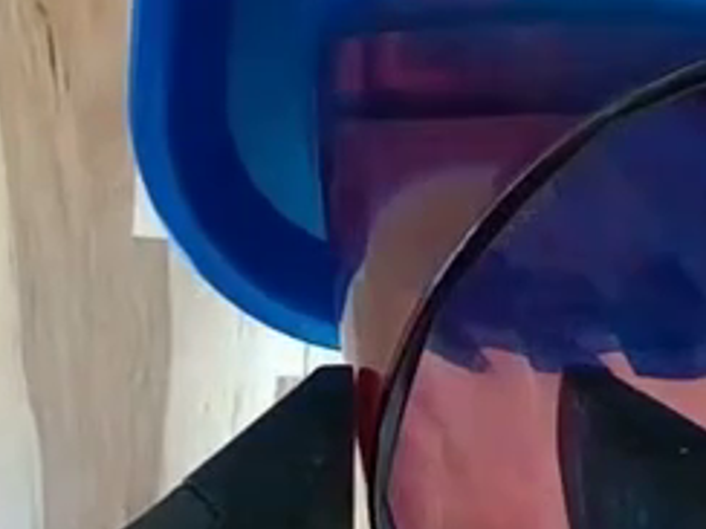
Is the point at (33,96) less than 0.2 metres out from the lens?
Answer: no
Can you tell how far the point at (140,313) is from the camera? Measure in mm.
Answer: Looks like 275 millimetres.
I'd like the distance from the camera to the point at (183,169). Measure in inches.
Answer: Depth: 9 inches.
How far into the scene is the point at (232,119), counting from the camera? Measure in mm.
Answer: It's roughly 252 millimetres from the lens.
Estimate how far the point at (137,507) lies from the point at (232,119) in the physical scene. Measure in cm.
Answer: My estimate is 13 centimetres.
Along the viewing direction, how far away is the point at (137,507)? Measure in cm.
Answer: About 30 centimetres from the camera.
